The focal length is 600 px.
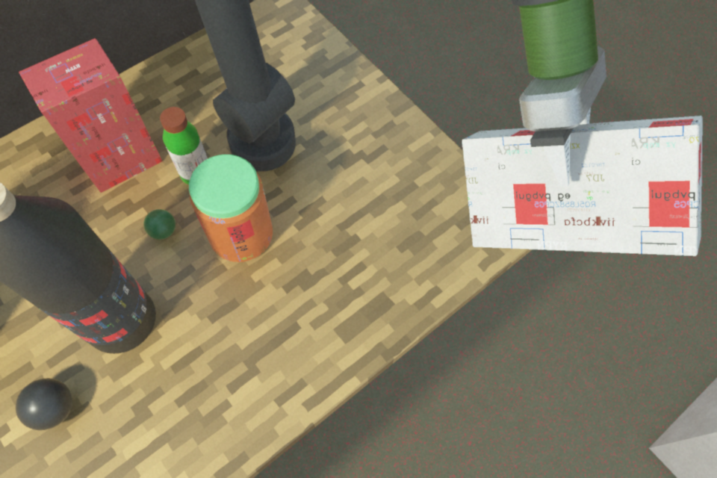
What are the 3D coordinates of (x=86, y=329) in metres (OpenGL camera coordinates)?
(-0.289, -0.096, -0.635)

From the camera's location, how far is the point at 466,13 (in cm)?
200.6

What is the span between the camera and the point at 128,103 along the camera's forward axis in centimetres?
72.1

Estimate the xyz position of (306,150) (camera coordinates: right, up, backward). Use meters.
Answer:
(-0.074, 0.127, -0.858)

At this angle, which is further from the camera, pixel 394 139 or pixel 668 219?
pixel 394 139

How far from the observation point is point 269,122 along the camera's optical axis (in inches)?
29.97

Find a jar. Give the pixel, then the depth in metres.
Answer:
[231, 207], 0.662 metres

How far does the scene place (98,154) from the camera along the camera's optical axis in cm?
75.9

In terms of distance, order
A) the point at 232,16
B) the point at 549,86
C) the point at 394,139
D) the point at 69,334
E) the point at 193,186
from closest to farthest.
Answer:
the point at 549,86 < the point at 232,16 < the point at 193,186 < the point at 69,334 < the point at 394,139

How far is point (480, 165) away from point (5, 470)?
2.015 feet

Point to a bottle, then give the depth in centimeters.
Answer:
[182, 142], 74.2 centimeters

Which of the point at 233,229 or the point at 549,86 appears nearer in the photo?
the point at 549,86

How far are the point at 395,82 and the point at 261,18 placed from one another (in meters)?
0.960

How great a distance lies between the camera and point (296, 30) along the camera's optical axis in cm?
95.3

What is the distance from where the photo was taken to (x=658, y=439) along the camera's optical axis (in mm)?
1423

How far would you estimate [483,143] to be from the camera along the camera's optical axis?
0.471 meters

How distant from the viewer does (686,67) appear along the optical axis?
6.332 ft

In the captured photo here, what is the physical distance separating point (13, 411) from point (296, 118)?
0.522 m

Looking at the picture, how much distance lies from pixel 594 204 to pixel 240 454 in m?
0.475
